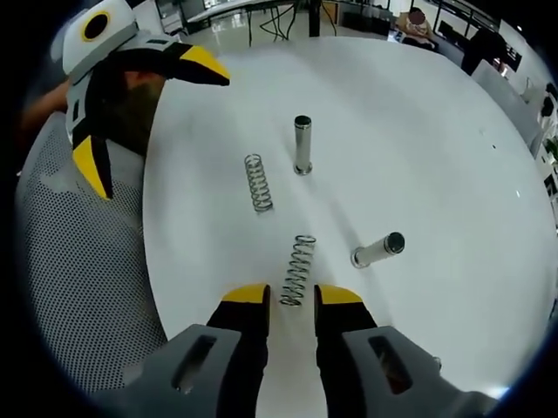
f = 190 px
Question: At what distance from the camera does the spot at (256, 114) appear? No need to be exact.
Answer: approximately 8 inches

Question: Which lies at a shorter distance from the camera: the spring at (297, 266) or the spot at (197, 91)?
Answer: the spring at (297, 266)

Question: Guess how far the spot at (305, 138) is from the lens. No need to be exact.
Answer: approximately 5 inches

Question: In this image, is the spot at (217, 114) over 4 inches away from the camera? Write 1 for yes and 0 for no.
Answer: 1

